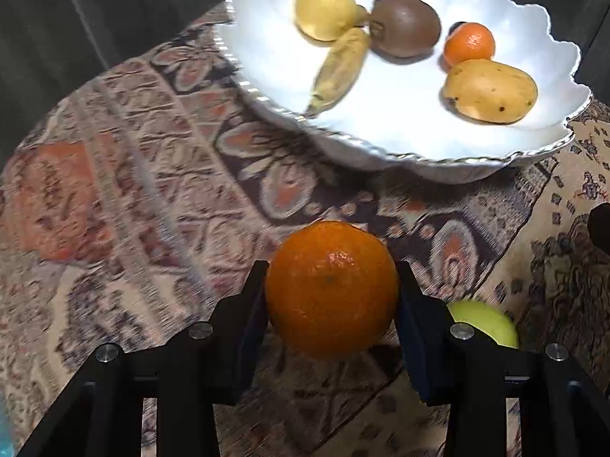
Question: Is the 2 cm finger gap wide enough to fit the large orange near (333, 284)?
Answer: no

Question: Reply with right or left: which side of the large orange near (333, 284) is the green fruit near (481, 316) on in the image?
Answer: right

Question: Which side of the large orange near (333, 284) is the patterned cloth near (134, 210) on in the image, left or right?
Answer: left

